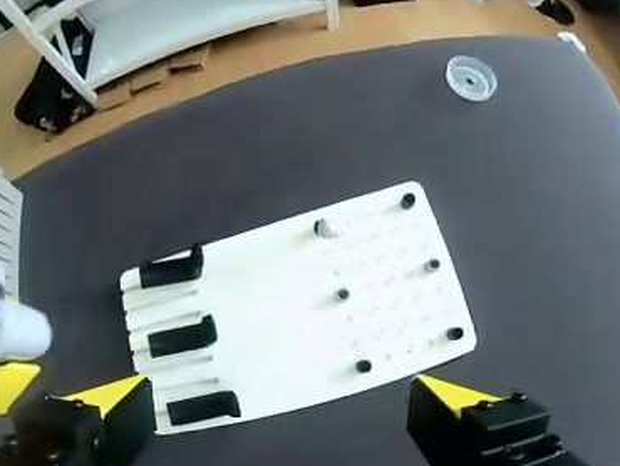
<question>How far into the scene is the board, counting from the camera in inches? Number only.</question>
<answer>12</answer>
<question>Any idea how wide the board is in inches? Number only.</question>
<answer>6</answer>
